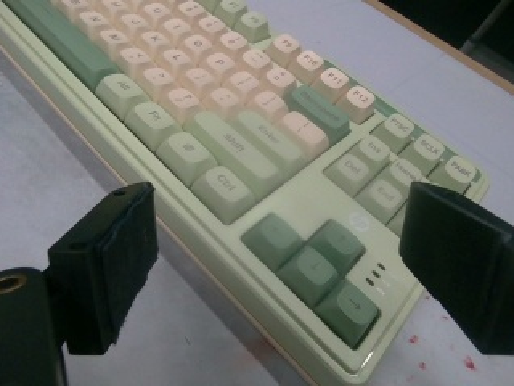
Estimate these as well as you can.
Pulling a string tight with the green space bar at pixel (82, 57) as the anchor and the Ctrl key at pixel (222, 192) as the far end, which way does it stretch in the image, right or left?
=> right
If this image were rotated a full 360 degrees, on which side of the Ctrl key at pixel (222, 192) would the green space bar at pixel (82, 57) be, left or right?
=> left
